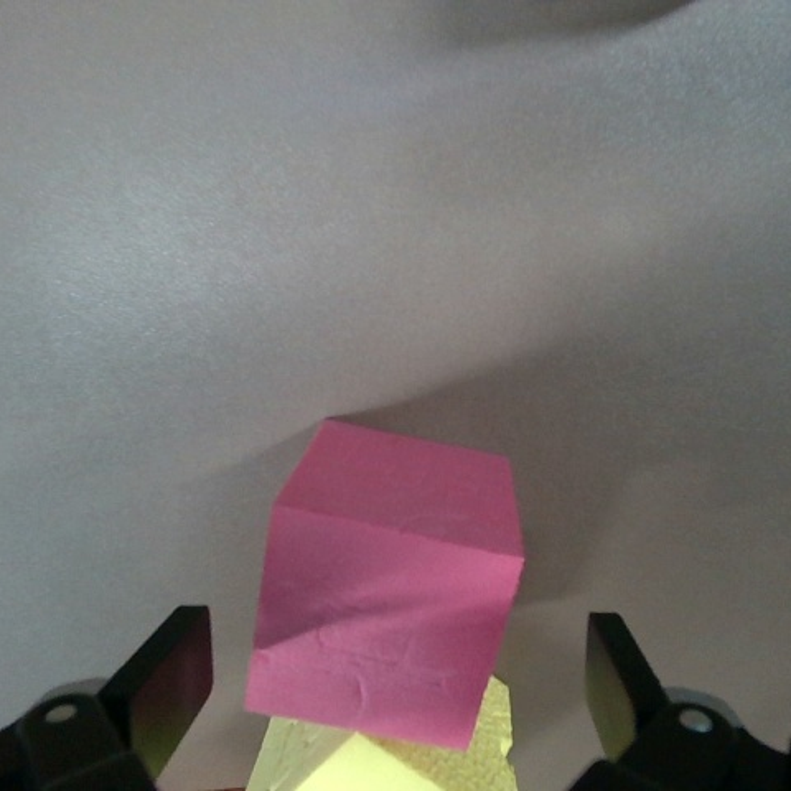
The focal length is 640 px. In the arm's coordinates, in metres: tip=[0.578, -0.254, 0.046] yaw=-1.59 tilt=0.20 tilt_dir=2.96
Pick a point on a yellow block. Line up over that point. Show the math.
Yellow block: at (305, 757)
Spot straight below the gripper: (400, 644)
Gap right in the image ~ -0.029 m
Gap up in the image ~ -0.042 m
Image right, in the arm's axes = (cos(yaw), sin(yaw)) = (cos(-1.59), sin(-1.59)) = (-0.019, -1.000)
Image up, in the arm's axes = (-sin(yaw), cos(yaw)) = (1.000, -0.019)
Move = gap right * image right + gap up * image up = -0.029 * (-0.019, -1.000) + (-0.042) * (1.000, -0.019) = (-0.041, 0.030) m
Goal = tip + move = (0.578, -0.254) + (-0.041, 0.030) = (0.537, -0.224) m
Distance to move = sqrt((-0.041)**2 + 0.030**2) = 0.051 m
Lined up already (within 0.02 m)? 0.051 >= 0.02, so no
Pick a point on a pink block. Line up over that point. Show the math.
Pink block: at (393, 569)
Spot straight below the gripper: (400, 644)
Gap right in the image ~ 0.000 m
Gap up in the image ~ 0.027 m
Image right, in the arm's axes = (cos(yaw), sin(yaw)) = (cos(-1.59), sin(-1.59)) = (-0.019, -1.000)
Image up, in the arm's axes = (-sin(yaw), cos(yaw)) = (1.000, -0.019)
Move = gap right * image right + gap up * image up = 0.000 * (-0.019, -1.000) + 0.027 * (1.000, -0.019) = (0.027, -0.001) m
Goal = tip + move = (0.578, -0.254) + (0.027, -0.001) = (0.605, -0.255) m
Distance to move = sqrt(0.027**2 + (-0.001)**2) = 0.027 m
Lined up already (within 0.02 m)? 0.027 >= 0.02, so no
